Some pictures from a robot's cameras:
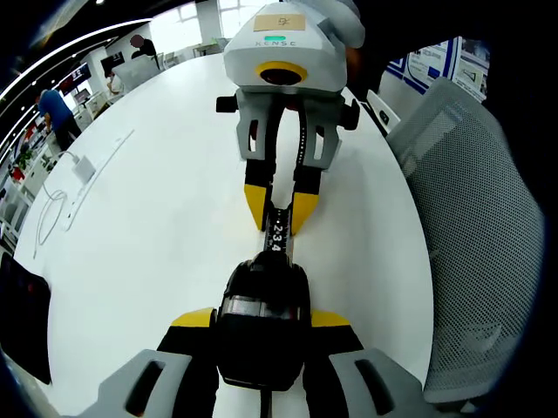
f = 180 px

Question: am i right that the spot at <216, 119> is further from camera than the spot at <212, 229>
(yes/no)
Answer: Yes

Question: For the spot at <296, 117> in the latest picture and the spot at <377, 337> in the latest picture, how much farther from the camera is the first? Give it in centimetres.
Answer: That's about 17.9 cm.

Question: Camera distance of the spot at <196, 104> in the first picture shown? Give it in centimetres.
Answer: Somewhere near 37.2 cm.

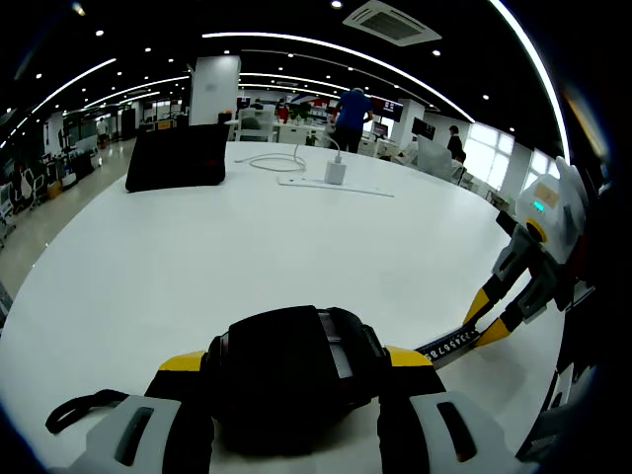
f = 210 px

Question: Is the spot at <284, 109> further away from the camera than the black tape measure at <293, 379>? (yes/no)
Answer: Yes

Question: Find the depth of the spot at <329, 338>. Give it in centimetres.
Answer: Maybe 6.9 cm.

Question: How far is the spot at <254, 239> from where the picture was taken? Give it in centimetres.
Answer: I'd say 25.1 cm.

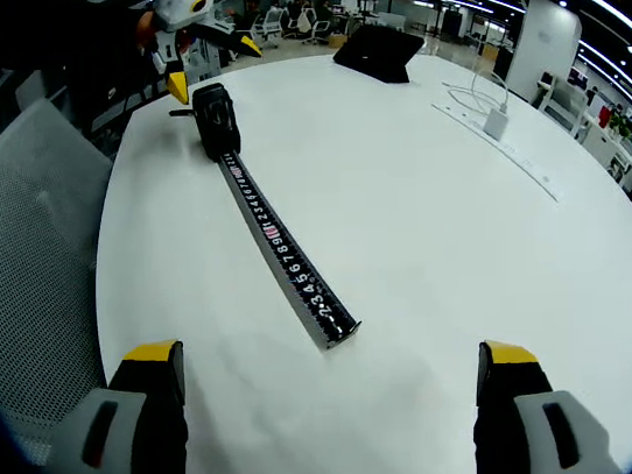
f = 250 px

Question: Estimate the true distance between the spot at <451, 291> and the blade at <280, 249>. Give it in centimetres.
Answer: Roughly 14.0 cm in a straight line.

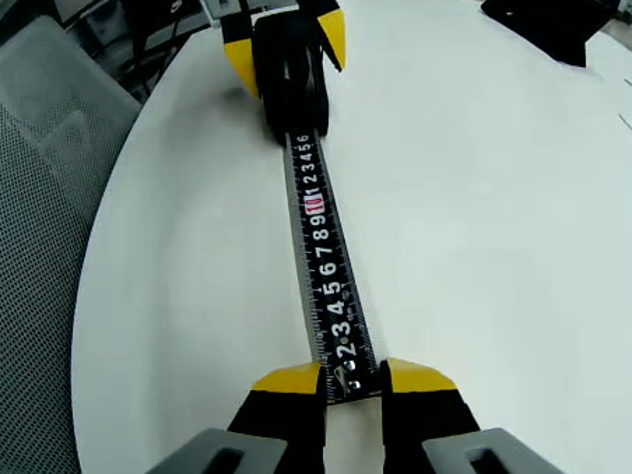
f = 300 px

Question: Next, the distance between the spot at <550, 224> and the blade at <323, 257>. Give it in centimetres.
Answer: About 14.3 cm apart.

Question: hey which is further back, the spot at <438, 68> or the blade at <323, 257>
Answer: The more distant is the spot at <438, 68>.

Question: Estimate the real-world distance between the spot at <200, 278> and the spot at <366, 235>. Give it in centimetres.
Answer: Around 9.8 cm, point to point.

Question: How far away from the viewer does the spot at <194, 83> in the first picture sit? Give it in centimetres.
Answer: The spot at <194, 83> in the first picture sits about 50.5 cm away.

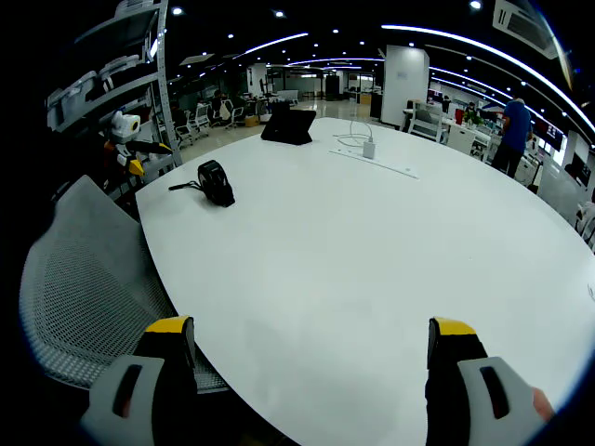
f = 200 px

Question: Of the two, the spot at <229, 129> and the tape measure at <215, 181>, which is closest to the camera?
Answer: The tape measure at <215, 181>, I think.

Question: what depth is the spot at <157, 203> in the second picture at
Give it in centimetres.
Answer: It's roughly 29.3 cm from the lens.

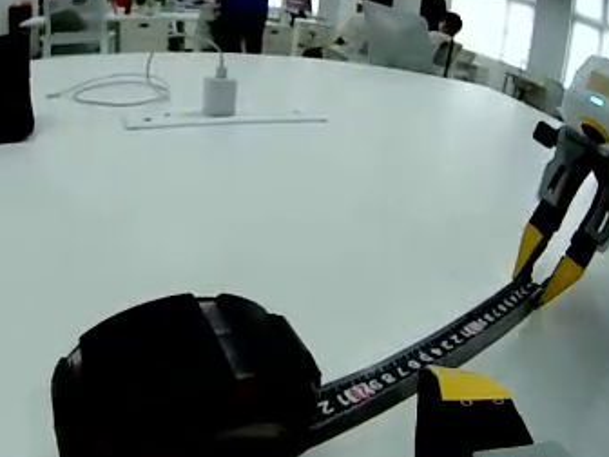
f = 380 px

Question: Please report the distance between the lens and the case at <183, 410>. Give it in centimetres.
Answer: Close to 7.9 cm.

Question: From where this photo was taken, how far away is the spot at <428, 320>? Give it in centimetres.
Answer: Around 24.0 cm.

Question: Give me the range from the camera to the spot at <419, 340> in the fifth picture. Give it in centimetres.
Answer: Looks like 17.5 cm.

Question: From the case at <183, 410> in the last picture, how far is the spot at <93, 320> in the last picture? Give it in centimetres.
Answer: Roughly 13.4 cm.

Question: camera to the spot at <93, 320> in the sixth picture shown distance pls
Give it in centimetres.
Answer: Its depth is about 18.2 cm.

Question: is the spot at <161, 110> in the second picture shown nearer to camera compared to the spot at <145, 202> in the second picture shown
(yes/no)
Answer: No

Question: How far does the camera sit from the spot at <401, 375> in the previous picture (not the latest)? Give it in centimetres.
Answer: Depth: 14.8 cm.

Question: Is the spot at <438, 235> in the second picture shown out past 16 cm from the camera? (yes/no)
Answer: Yes

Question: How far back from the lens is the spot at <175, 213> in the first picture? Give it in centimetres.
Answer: Maybe 20.3 cm.

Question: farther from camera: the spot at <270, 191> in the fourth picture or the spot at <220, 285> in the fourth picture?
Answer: The spot at <270, 191> in the fourth picture is further away.

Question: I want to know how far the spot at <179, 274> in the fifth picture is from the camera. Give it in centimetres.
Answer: Somewhere near 25.7 cm.

